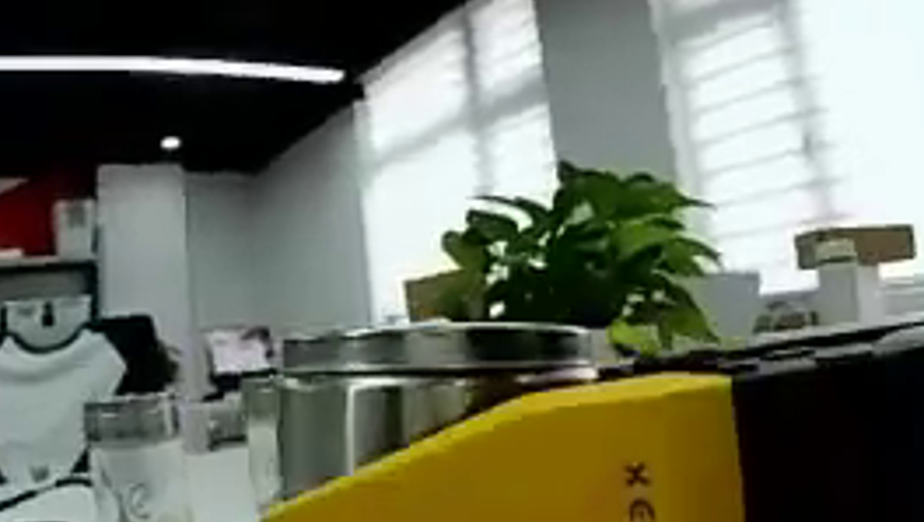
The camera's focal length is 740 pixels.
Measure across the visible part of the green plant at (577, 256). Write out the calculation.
Physical size ≈ 39.1 cm
Opposite edges: (442, 243), (710, 269)
Apparent size = sqrt((710 - 442)^2 + (269 - 243)^2) = 269 px
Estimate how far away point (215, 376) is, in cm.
326.5
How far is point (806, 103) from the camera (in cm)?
222.1
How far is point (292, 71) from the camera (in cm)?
389.6
